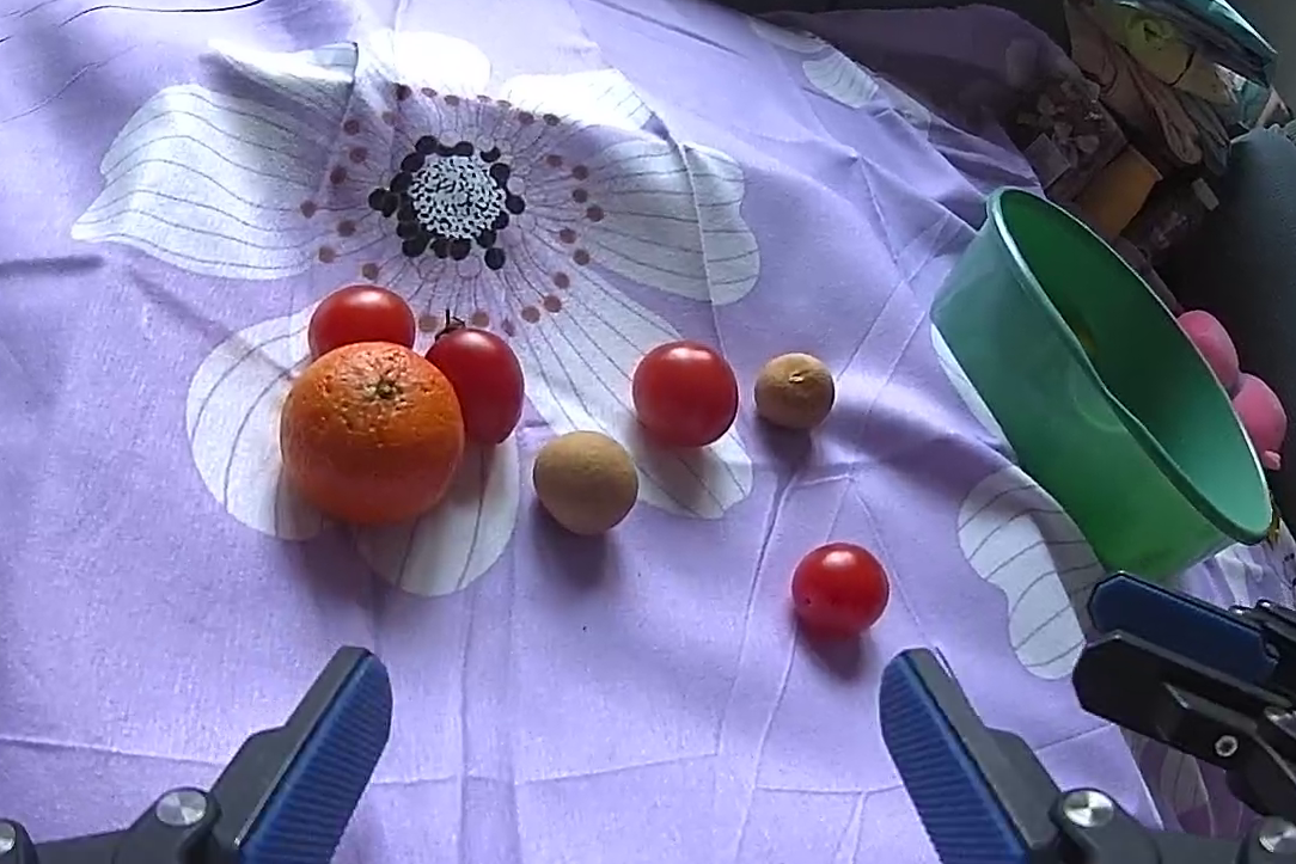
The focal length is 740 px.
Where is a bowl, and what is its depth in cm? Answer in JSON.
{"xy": [1110, 409], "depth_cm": 21.4}
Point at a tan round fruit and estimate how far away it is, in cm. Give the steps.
Location: (585, 473)
Edges: (533, 483), (637, 483)
Size in the image = 637 - 533 = 104 px
Physical size: about 2.6 cm
Distance from the camera = focal length * physical size / size in the image = 740 * 2.6 / 104 = 18.5 cm
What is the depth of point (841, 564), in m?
0.197
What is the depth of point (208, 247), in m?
0.165
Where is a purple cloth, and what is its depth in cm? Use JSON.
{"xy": [711, 862], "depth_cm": 13.7}
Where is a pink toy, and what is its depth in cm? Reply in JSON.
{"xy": [1263, 420], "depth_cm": 51.3}
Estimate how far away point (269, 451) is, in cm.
15.6
